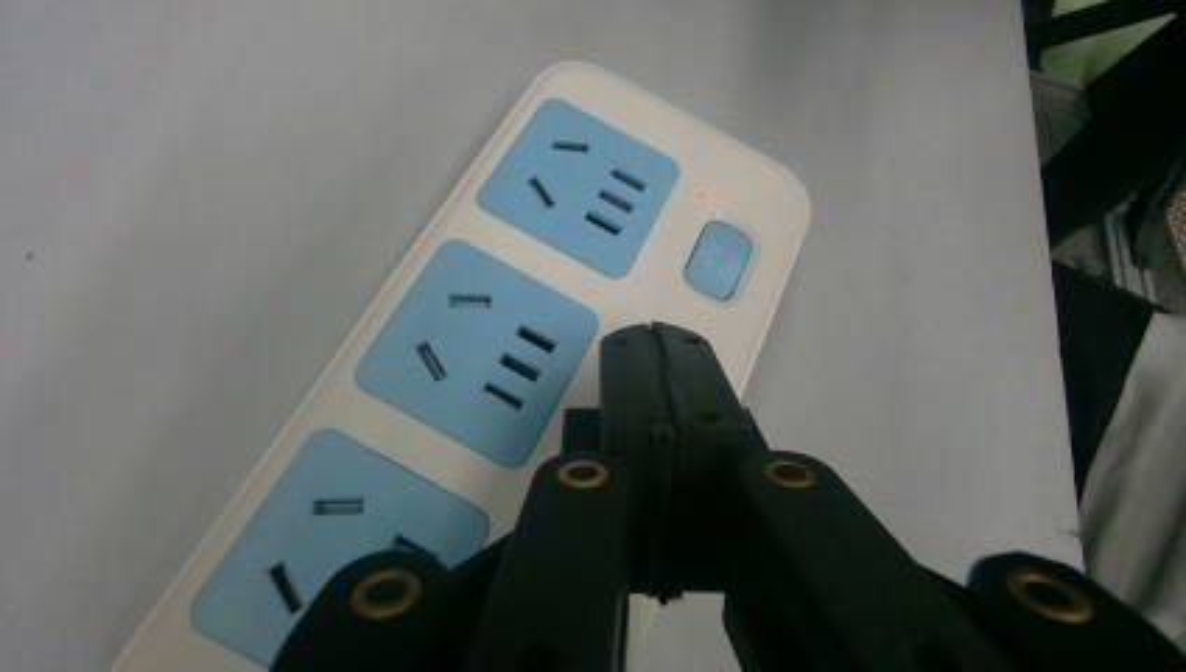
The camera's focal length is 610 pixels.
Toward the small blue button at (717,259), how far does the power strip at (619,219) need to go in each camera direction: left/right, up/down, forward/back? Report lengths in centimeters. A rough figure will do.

Right by 2 cm / down by 1 cm / forward by 0 cm.

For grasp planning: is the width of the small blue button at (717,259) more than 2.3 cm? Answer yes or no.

No.

